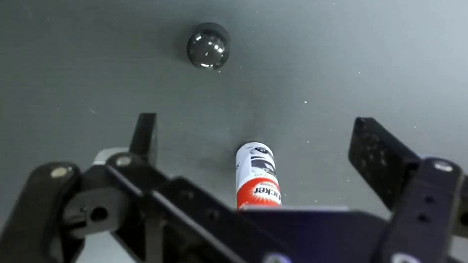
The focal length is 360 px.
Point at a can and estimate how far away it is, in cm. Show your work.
Pixel: (257, 174)
Edge pixels: (236, 175), (275, 173)
Size in pixels = √((275 - 236)² + (175 - 173)²) = 39 px
Real size ≈ 4.9 cm
Depth = focal length · real size / size in pixels = 360 · 4.9 / 39 = 45.2 cm
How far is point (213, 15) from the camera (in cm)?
45.5
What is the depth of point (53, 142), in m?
0.56
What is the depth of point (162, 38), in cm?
47.4
